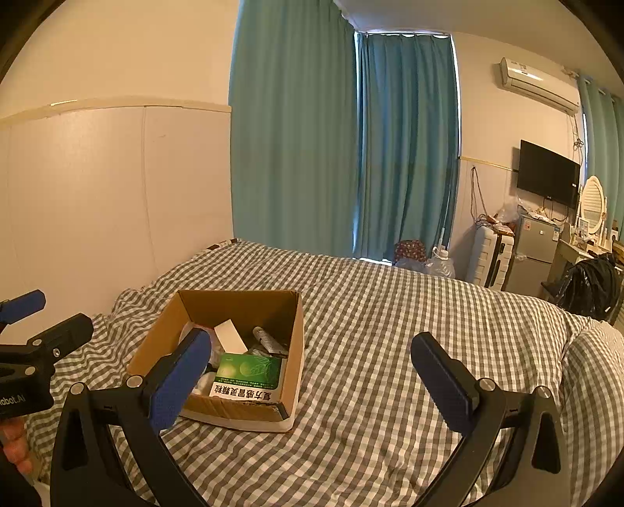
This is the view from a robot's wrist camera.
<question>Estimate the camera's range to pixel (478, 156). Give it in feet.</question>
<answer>4.8 feet</answer>
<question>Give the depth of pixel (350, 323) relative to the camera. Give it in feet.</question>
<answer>1.4 feet</answer>
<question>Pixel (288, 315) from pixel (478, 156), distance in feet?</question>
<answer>6.6 feet</answer>
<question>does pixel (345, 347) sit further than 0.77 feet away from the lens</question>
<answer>yep</answer>
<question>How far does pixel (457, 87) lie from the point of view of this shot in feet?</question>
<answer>4.4 feet</answer>
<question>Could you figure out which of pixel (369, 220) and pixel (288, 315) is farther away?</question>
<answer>pixel (369, 220)</answer>
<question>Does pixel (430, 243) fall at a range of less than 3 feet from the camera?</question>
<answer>nope</answer>
